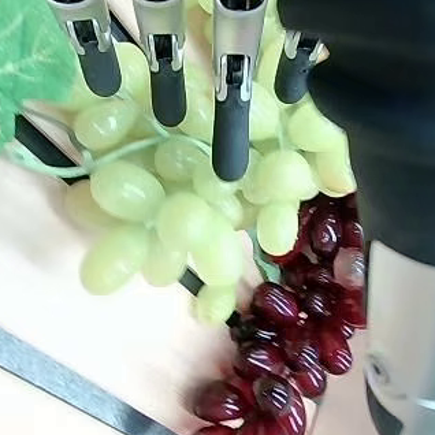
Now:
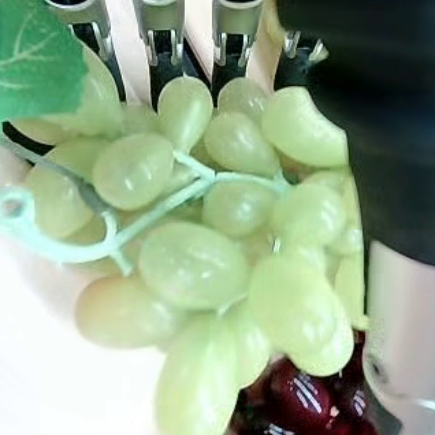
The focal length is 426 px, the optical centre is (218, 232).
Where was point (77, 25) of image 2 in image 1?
on the gripper
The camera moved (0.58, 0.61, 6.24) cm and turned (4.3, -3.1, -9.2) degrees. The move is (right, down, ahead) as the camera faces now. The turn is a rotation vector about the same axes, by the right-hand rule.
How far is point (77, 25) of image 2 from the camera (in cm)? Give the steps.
In image 1: it moves with the camera, so can't triangulate
Depth: about 11.4 cm
